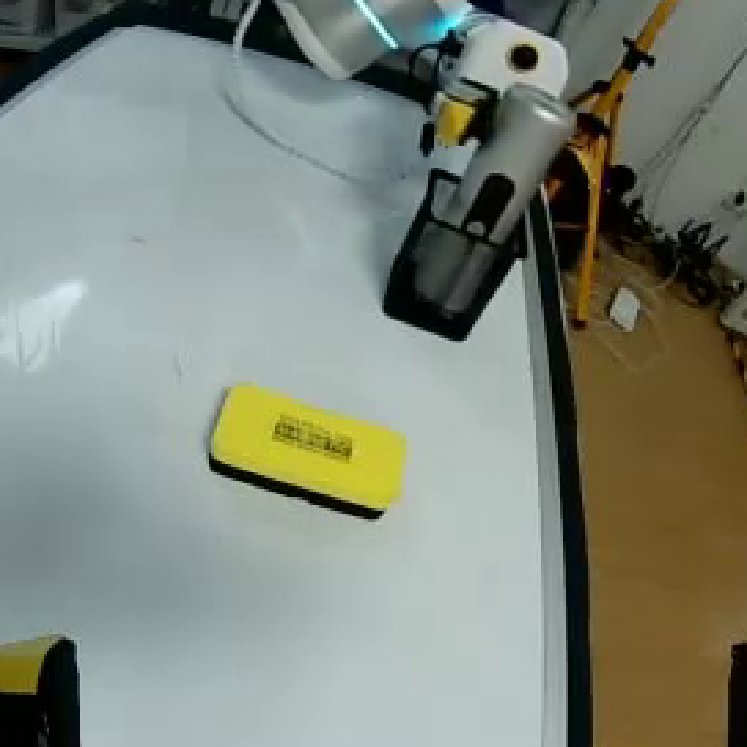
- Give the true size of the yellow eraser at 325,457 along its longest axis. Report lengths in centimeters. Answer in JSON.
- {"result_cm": 11.0}
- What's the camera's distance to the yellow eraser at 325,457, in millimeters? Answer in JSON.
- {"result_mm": 331}
